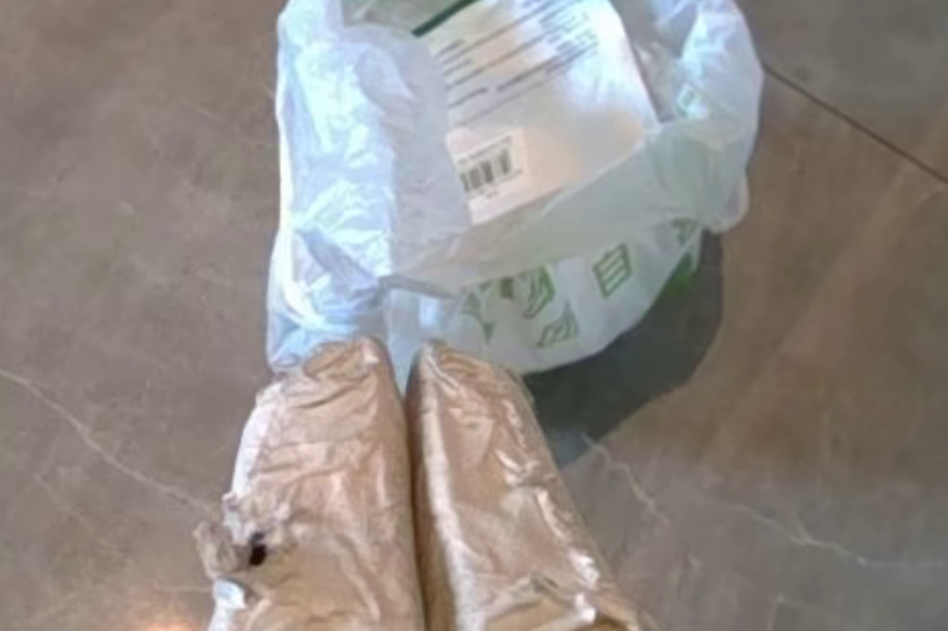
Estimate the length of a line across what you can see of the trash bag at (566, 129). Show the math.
True span ~ 20.5 cm
Edge pixels: (279, 118), (753, 137)
Span in the image = sqrt((753 - 279)**2 + (137 - 118)**2) = 474 px
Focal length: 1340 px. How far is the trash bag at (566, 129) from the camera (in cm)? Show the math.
Distance from the camera = focal length * true span / span in the image = 1340 * 20.5 / 474 = 58.0 cm
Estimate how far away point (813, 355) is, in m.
0.742
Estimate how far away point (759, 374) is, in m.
0.737
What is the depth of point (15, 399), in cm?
72.8
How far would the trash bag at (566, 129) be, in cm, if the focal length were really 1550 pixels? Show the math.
Distance from the camera = focal length * true span / span in the image = 1550 * 20.5 / 474 = 67.0 cm
